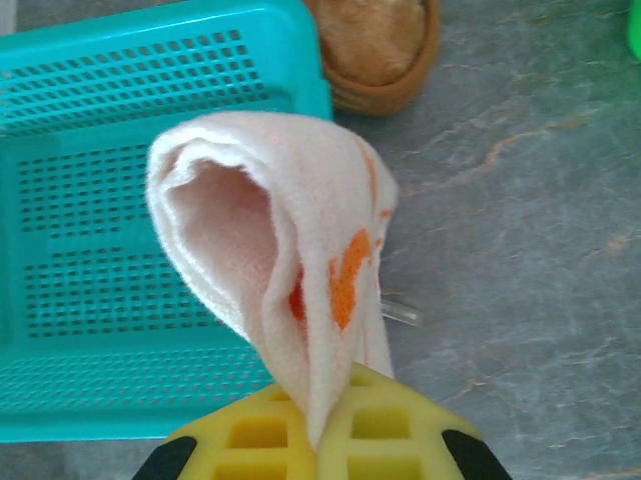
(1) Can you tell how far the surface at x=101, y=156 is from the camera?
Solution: approximately 35.7 centimetres
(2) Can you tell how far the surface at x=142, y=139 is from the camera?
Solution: approximately 35.1 centimetres
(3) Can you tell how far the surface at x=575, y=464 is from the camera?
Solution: approximately 29.6 centimetres
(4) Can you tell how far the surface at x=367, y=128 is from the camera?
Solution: approximately 32.7 centimetres
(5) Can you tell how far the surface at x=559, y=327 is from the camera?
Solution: approximately 30.1 centimetres
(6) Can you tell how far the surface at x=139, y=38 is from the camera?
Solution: approximately 25.0 centimetres
